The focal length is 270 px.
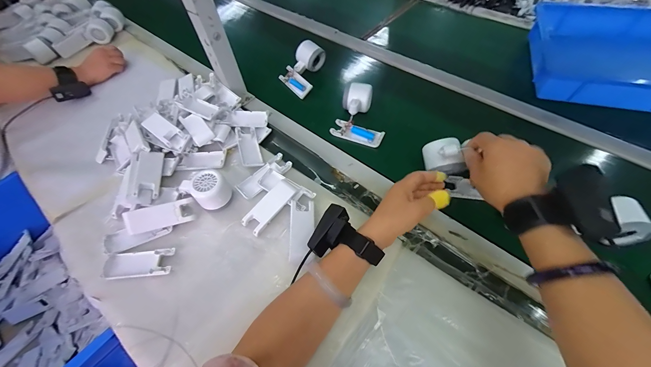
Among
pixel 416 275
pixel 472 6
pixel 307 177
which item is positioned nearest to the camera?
pixel 416 275

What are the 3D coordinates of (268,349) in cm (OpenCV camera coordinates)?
(-6.4, 18.4, 30.4)

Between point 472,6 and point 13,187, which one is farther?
point 472,6

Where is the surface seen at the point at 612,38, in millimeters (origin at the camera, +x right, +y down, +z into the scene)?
(668, -338, 635)

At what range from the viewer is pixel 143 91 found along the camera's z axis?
0.701 meters

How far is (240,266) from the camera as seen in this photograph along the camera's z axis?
42.2 centimetres

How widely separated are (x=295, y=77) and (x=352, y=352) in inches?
22.47

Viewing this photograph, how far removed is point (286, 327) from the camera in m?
0.315

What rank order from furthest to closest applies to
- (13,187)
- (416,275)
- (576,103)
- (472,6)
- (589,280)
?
(472,6) > (13,187) > (576,103) > (416,275) > (589,280)

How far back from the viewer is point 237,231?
0.454 meters

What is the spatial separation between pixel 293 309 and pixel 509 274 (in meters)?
0.311

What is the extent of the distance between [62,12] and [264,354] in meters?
1.216

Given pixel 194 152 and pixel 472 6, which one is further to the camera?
pixel 472 6

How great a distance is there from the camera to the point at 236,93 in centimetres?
63.8

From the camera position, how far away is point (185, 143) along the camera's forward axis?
51.7 cm

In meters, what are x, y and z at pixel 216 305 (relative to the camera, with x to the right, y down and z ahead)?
(-0.156, 0.175, 0.392)

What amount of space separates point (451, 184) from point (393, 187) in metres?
0.169

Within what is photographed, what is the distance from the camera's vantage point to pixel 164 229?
17.75 inches

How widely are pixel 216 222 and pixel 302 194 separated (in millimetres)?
153

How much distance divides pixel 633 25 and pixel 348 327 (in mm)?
926

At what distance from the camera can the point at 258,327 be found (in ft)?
1.037

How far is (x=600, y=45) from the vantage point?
0.630 m

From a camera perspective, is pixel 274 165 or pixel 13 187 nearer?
pixel 274 165
